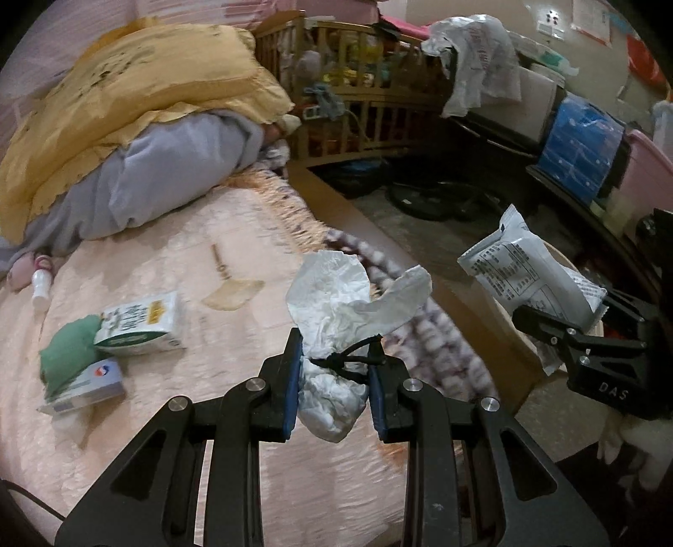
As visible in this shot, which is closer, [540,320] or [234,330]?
[540,320]

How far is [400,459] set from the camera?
0.151 meters

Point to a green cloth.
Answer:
(67,358)

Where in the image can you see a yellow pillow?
(138, 93)

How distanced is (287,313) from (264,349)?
0.136 feet

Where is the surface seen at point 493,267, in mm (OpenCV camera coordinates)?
(105, -5, 146)

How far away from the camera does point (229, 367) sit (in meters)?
0.205

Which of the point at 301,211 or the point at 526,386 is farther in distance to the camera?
the point at 301,211

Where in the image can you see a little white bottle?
(41, 282)

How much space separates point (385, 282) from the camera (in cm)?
25.4

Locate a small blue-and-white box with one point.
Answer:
(96,383)

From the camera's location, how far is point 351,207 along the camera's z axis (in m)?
0.377

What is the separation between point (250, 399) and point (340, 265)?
0.268ft

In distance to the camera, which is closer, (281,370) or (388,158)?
(281,370)

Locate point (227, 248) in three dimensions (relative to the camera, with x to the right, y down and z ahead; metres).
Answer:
(-0.129, -0.032, 0.299)

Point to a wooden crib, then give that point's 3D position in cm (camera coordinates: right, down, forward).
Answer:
(370, 84), at (15.3, -77.6, 84.4)

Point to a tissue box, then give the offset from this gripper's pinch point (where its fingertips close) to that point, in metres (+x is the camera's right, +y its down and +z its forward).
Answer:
(142,324), offset (-0.181, 0.013, 0.065)

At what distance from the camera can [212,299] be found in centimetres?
25.7

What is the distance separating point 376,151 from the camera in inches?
43.94

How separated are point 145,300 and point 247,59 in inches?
16.59

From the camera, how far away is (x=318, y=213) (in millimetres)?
360

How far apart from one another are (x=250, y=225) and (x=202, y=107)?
21.3 cm

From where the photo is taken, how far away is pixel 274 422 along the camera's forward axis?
6.4cm
